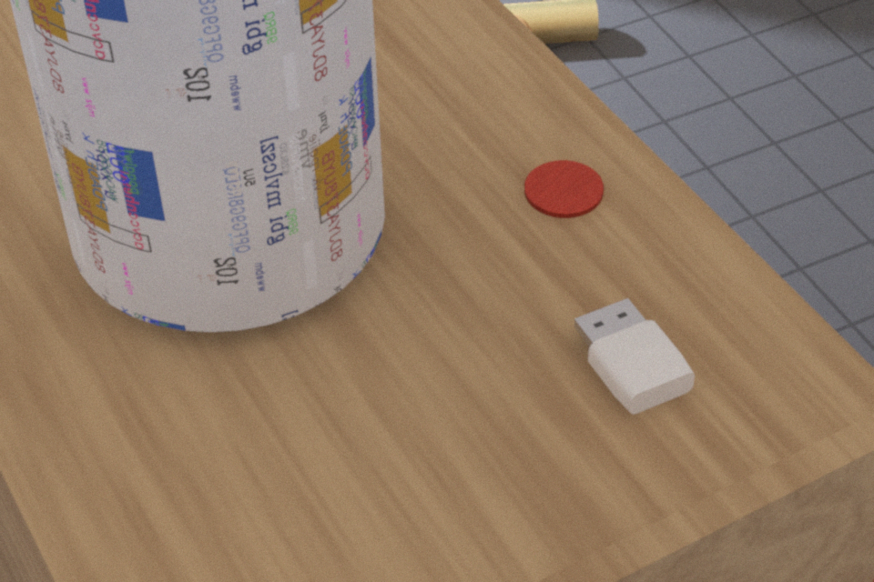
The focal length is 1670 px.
[request] Taking 9 in as the threshold, is the coin located at x=564, y=189 beyond it from the camera? Reply YES or NO.
[reply] YES.
[request] Say whether the point at x=588, y=5 sits closer to the lens than the point at x=187, y=356 does. Reply YES or NO.
[reply] NO.
[request] When you look at this picture and think about how far things are from the camera, which would you say is nearer, the plug located at x=634, y=356 or the point at x=554, y=38?
[reply] The plug located at x=634, y=356.
[request] From the plug located at x=634, y=356, how far is the coin located at x=564, y=189?
[reply] 2.4 in.
[request] Depth of the point at x=113, y=452 from the viewer?
[reply] 14.2 in.
[request] Distance of the point at x=396, y=265 from the lens?
[reply] 15.7 in.
[request] What's the depth to the point at x=418, y=463?
[reply] 14.1 in.
